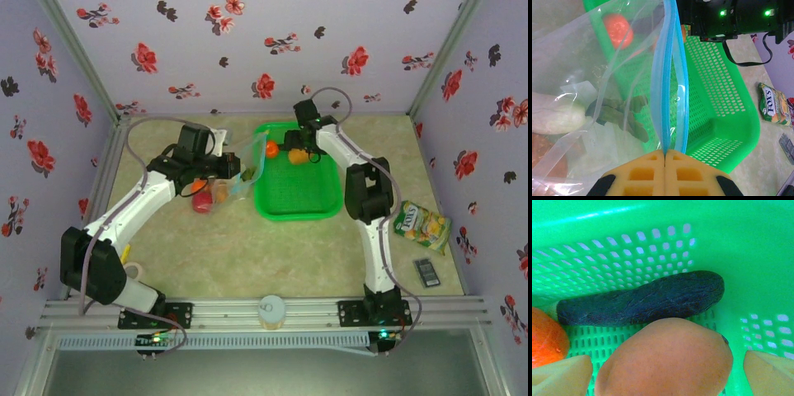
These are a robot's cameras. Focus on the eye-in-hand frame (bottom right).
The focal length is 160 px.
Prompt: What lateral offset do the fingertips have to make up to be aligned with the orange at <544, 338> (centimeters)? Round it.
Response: left by 9 cm

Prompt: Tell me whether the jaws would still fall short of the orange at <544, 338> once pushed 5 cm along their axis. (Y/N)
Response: N

